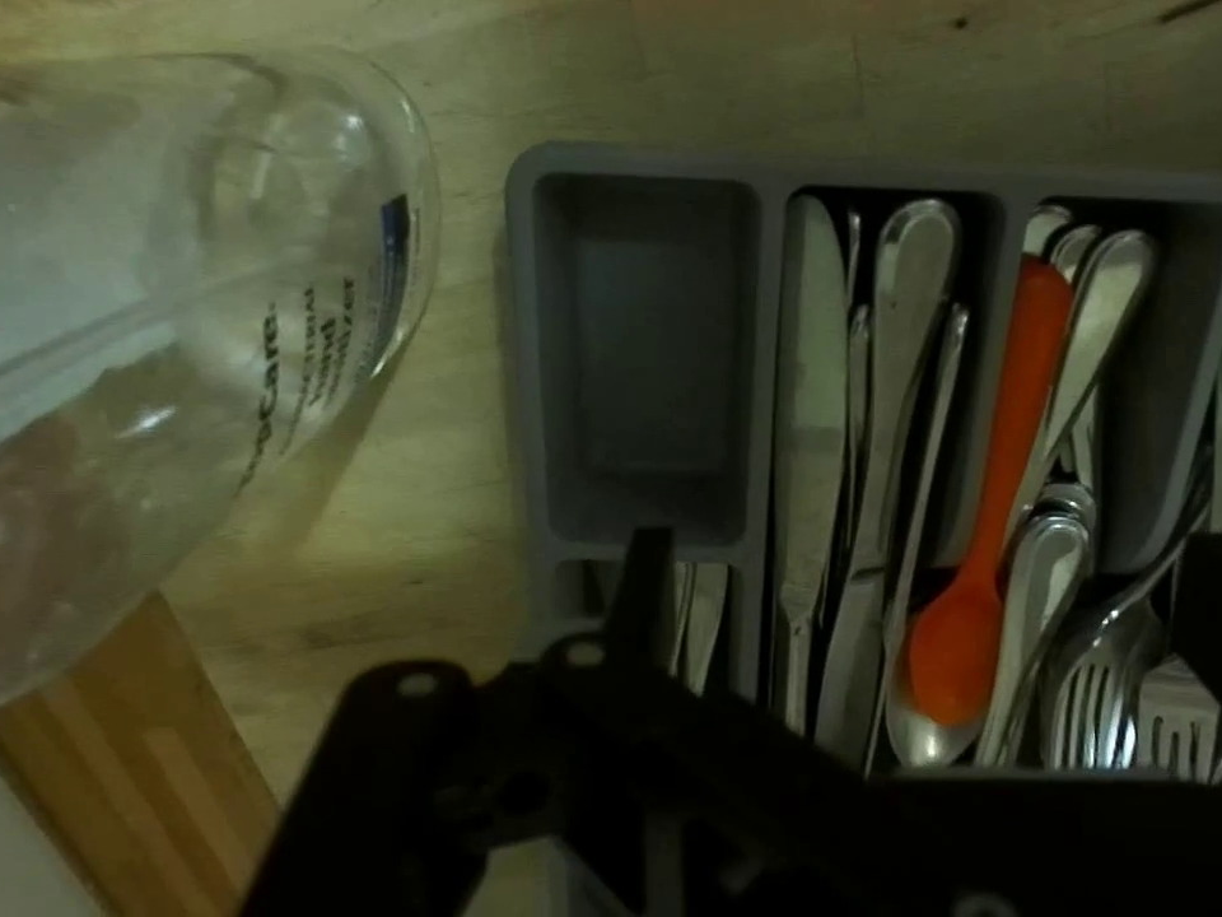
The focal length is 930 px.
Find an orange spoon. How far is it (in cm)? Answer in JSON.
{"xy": [950, 641], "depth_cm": 31.5}
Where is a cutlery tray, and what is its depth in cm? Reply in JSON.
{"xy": [644, 231], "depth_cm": 28.4}
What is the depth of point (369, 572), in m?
0.338
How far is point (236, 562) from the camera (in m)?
0.335
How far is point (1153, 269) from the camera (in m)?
0.278
